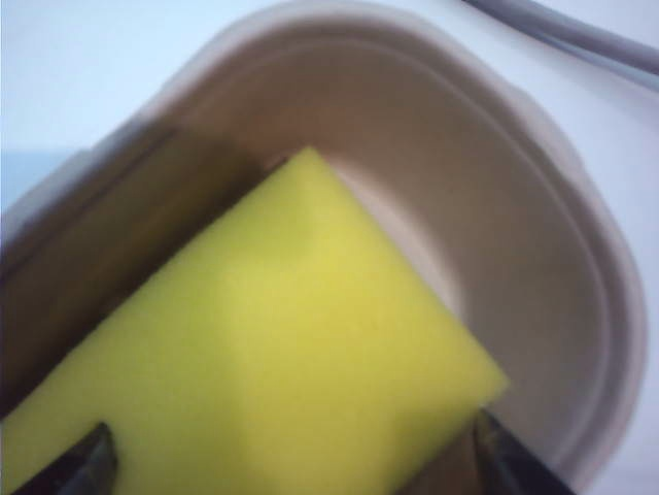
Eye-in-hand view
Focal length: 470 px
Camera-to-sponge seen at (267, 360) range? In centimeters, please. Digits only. 9.8
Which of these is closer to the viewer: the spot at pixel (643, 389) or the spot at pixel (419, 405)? spot at pixel (419, 405)
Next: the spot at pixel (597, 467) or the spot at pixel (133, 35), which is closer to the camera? spot at pixel (133, 35)
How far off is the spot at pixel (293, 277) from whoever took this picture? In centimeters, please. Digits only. 10.0
